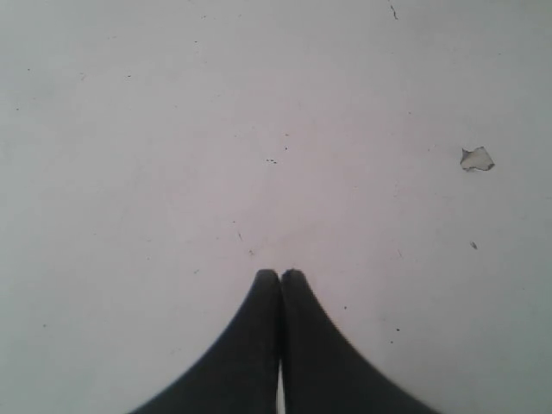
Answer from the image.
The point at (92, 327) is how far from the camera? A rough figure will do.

26 cm, roughly.

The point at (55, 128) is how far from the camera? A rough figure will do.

40 cm, roughly.

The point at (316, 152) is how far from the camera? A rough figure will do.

32 cm, roughly.

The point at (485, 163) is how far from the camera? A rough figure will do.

29 cm, roughly.

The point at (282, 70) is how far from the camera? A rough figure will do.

40 cm, roughly.

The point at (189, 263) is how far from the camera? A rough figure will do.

28 cm, roughly.

